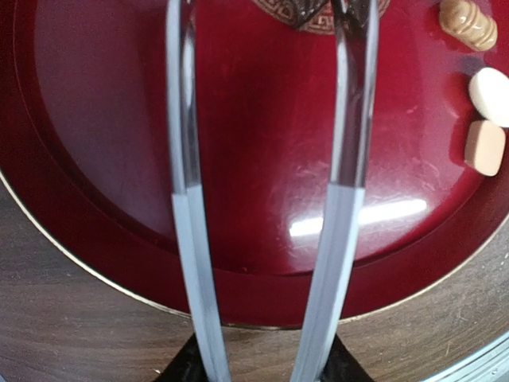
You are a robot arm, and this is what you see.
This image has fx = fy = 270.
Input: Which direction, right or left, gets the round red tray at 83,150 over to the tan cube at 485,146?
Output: right
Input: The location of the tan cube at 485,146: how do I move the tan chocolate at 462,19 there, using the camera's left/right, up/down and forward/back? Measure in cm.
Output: 1.9 to the right, 5.7 down, 2.0 forward
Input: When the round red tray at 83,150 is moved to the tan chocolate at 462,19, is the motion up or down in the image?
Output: up
